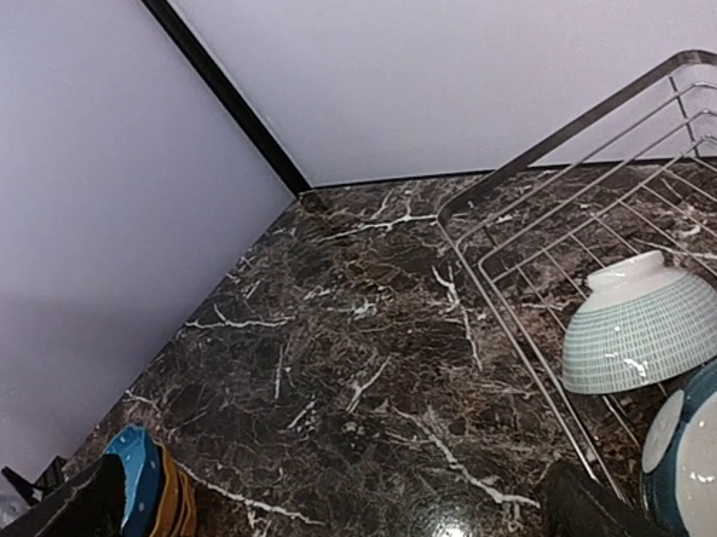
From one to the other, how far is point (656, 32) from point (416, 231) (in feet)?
1.227

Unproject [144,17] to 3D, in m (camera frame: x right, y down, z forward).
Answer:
(-0.401, -0.473, 0.777)

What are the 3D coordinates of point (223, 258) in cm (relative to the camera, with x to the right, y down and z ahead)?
(-26.2, -1.8, 92.1)

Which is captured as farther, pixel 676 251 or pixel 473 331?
pixel 473 331

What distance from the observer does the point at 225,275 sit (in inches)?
36.47

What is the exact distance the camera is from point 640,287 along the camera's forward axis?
23.2 centimetres

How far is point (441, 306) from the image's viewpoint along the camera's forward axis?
0.493 m

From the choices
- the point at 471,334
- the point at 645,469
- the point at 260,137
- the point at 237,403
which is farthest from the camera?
the point at 260,137

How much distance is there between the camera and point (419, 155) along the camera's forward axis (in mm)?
736

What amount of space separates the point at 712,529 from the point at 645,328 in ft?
0.344

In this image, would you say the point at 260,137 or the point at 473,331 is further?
the point at 260,137

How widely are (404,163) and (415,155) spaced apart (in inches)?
1.30

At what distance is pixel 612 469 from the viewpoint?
27.7 cm

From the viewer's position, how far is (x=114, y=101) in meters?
0.759

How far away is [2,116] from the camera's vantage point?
2.062ft

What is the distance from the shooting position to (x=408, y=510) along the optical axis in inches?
13.48

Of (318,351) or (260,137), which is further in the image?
(260,137)

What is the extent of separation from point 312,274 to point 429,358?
288 mm

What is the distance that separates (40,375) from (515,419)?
2.456 feet

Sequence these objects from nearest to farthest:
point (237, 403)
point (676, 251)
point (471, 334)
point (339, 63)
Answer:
point (676, 251)
point (471, 334)
point (237, 403)
point (339, 63)

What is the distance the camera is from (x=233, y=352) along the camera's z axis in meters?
0.662

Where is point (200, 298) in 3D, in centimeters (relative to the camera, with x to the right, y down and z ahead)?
(-29.9, 5.8, 89.4)

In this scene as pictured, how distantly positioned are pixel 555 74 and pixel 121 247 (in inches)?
28.59
